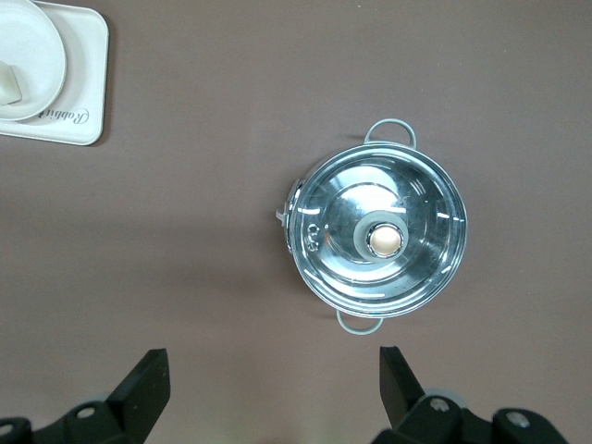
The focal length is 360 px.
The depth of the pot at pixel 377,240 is 44.0cm.
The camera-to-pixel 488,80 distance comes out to 58.5cm.
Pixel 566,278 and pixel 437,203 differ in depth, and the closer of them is pixel 437,203.
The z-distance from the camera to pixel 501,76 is 58.3cm.
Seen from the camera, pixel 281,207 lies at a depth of 62.1cm.
